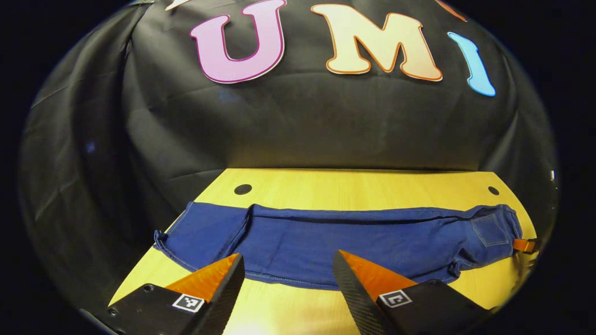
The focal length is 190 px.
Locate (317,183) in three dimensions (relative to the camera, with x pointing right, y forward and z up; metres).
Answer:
(0.056, 0.523, -0.051)

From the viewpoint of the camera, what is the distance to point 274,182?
0.544m

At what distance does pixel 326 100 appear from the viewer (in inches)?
17.55

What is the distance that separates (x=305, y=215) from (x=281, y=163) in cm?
25.8

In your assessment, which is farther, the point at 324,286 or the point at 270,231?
the point at 270,231

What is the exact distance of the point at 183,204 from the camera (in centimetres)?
72.5

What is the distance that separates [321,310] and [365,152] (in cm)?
45.9

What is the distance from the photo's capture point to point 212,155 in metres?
0.614

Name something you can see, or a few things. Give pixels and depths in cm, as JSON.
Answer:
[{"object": "yellow wooden table", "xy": [378, 189], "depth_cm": 46.5}]

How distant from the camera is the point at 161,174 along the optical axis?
0.654 m

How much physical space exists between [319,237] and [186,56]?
70.6cm

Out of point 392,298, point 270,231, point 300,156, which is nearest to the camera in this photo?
point 392,298

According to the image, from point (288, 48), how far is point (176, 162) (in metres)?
0.629

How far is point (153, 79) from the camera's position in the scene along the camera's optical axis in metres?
0.456

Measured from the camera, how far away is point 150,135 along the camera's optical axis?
0.581 m

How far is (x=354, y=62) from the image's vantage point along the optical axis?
14.66 inches

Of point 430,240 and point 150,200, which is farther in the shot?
point 150,200

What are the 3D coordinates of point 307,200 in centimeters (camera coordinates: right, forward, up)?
(2.4, 45.1, -9.5)
